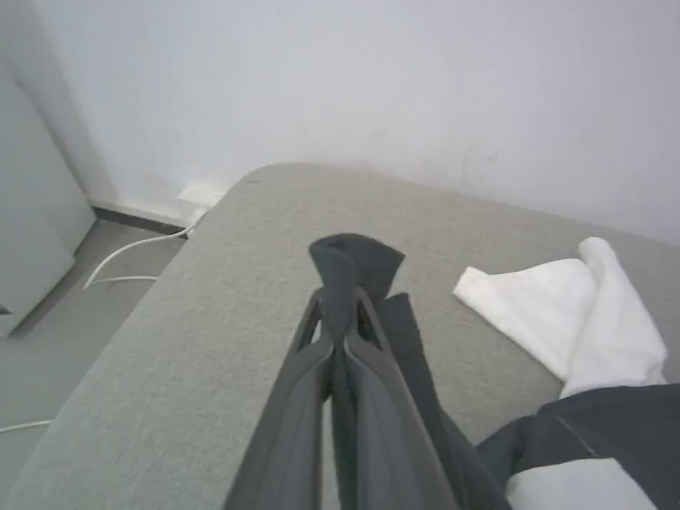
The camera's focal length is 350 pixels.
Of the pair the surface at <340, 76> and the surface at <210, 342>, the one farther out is the surface at <340, 76>.
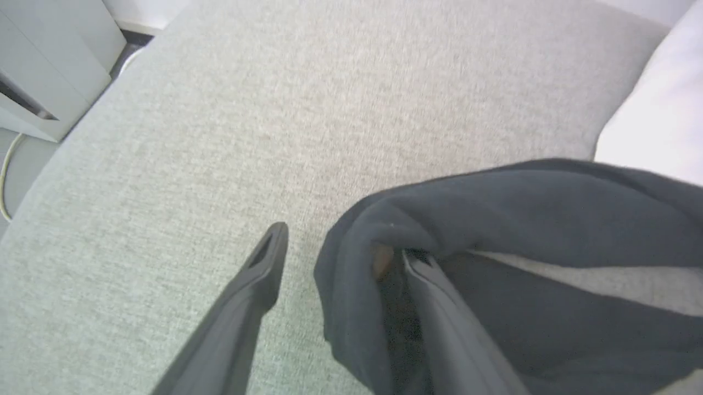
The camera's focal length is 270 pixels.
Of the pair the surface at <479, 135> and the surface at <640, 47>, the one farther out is the surface at <640, 47>.
